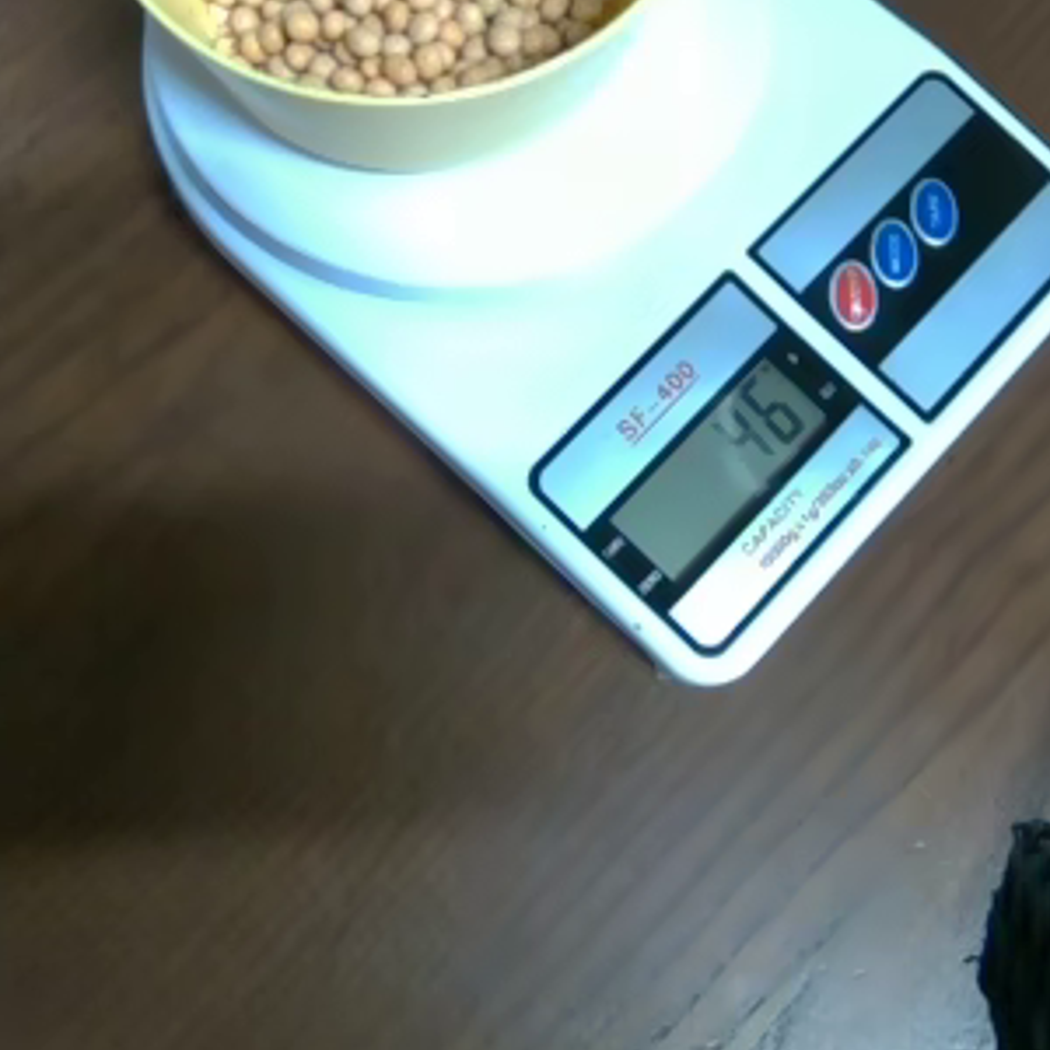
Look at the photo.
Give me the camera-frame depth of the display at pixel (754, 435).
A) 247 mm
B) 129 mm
A
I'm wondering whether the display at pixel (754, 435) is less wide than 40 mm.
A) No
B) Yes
B
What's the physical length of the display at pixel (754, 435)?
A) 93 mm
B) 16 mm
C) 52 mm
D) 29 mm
C
